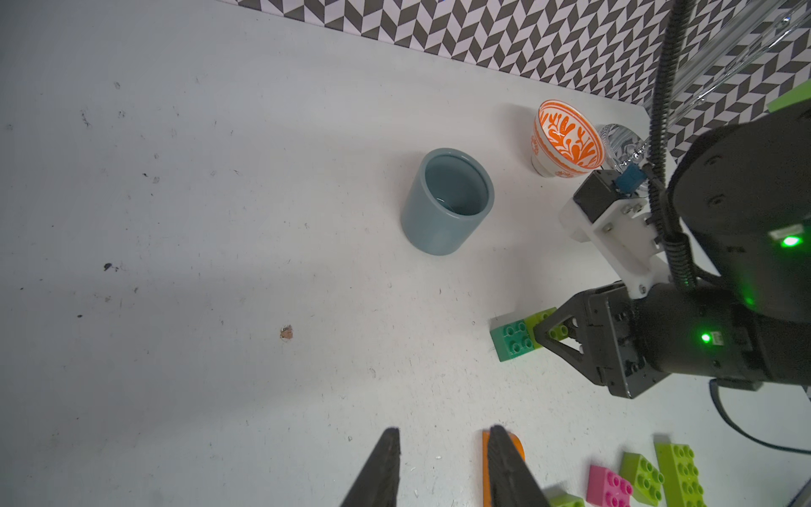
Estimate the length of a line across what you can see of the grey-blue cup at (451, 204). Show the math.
Actual size: about 7.1 cm
Edges: (411, 189), (483, 217)
Apparent size = sqrt((483 - 411)^2 + (217 - 189)^2) = 77 px
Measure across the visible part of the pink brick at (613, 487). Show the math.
Actual size: about 4.4 cm
Edges: (588, 485), (632, 490)
Apparent size = sqrt((632 - 588)^2 + (490 - 485)^2) = 44 px
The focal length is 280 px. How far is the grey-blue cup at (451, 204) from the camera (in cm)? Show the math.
Depth = focal length * actual size / apparent size = 280 * 7.1 / 77 = 25.8 cm
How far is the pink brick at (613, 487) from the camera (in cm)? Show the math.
Depth = focal length * actual size / apparent size = 280 * 4.4 / 44 = 28.0 cm
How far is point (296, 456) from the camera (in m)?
0.21
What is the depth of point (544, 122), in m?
0.43
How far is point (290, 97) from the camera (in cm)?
32.8
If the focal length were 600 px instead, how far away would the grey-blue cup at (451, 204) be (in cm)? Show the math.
Depth = focal length * actual size / apparent size = 600 * 7.1 / 77 = 55.3 cm
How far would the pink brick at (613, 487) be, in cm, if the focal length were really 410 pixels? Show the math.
Depth = focal length * actual size / apparent size = 410 * 4.4 / 44 = 41.0 cm
